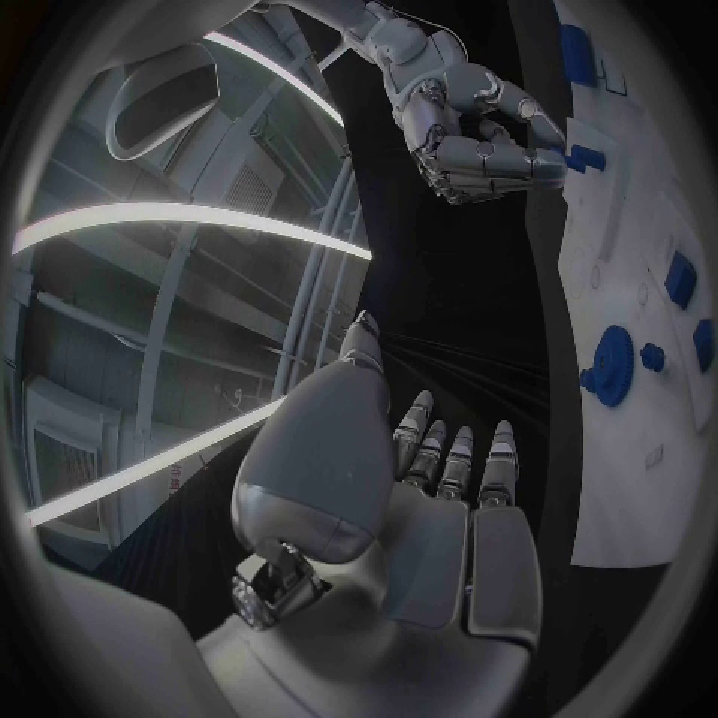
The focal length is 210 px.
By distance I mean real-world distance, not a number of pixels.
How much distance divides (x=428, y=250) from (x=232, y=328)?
2.017 m

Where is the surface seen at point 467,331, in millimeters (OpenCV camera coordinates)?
(584, -128, 1021)

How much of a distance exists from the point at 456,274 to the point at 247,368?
86.67 inches

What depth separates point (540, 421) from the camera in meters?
0.597

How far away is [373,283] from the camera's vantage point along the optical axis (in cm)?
172.4

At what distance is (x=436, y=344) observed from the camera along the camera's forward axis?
110.5cm

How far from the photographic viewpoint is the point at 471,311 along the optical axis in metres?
1.041

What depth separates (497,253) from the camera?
3.176 feet

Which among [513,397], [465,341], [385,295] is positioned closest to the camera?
[513,397]

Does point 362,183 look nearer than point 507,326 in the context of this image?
No

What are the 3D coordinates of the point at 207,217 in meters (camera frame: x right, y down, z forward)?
(-1.061, -0.786, 1.015)

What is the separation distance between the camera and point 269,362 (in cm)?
222.7

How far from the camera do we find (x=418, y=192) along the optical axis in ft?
3.666

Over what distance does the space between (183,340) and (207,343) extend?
0.265 metres

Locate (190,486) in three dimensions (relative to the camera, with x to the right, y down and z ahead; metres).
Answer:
(-0.668, 0.397, 0.562)

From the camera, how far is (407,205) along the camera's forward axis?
122.9 centimetres

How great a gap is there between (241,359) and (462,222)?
7.613 ft

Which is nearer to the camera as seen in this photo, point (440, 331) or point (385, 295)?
point (440, 331)

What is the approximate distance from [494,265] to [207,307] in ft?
8.098

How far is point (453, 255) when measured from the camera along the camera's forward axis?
120.9cm

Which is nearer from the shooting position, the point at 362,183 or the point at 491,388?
the point at 491,388

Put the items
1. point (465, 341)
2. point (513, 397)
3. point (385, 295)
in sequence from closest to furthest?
point (513, 397) → point (465, 341) → point (385, 295)

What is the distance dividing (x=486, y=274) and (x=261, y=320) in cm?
218.2
